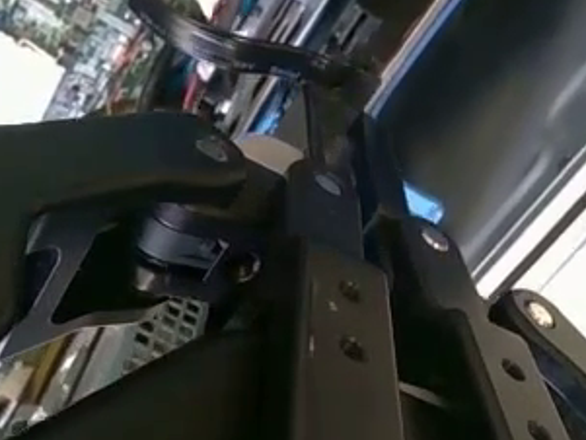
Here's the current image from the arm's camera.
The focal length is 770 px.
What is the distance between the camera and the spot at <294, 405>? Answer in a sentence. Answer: Its depth is about 3.0 in.
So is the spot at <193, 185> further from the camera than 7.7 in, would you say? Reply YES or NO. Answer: NO
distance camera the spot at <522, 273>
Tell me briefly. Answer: Somewhere near 7.5 in.
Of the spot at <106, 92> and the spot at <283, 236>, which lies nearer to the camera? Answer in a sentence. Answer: It's the spot at <283, 236>.
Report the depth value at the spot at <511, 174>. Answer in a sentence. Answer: The depth is 8.2 in.
